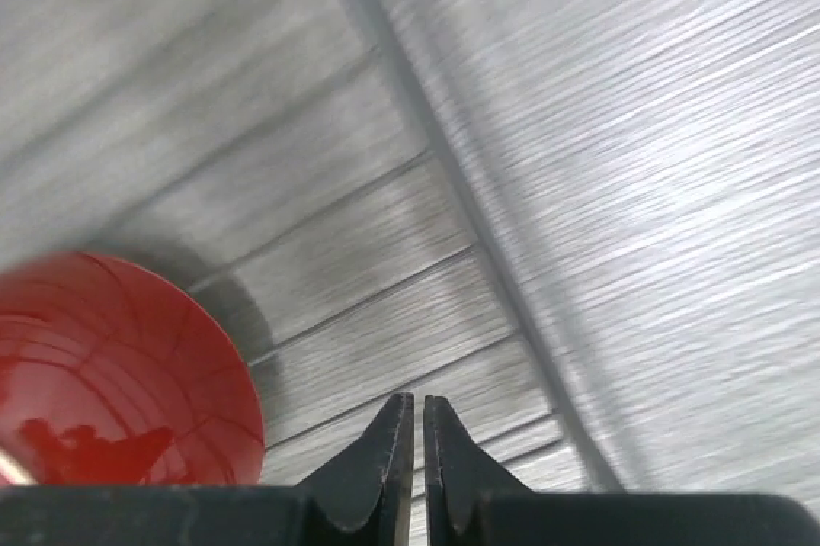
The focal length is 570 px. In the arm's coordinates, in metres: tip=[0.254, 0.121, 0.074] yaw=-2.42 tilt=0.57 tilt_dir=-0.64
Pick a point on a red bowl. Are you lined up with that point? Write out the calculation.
Red bowl: at (99, 376)
Where the gripper would land: (441, 342)
Offset right in the picture ≈ -0.082 m
Offset up in the picture ≈ 0.010 m (measured in the arm's xy plane; from this camera angle, the point appears below the landing spot)
Picture right, in the arm's axes = (cos(yaw), sin(yaw)) = (cos(-2.42), sin(-2.42)) = (-0.751, -0.661)
Picture up, in the arm's axes = (-sin(yaw), cos(yaw)) = (0.661, -0.751)
Move = offset right · picture right + offset up · picture up = -0.082 · (-0.751, -0.661) + 0.010 · (0.661, -0.751) = (0.068, 0.047) m
Target = tip + move = (0.254, 0.121) + (0.068, 0.047) = (0.322, 0.168) m
Length of the move = √(0.068² + 0.047²) = 0.083 m
Lined up (within 0.02 m)? 0.083 ≥ 0.02, so no
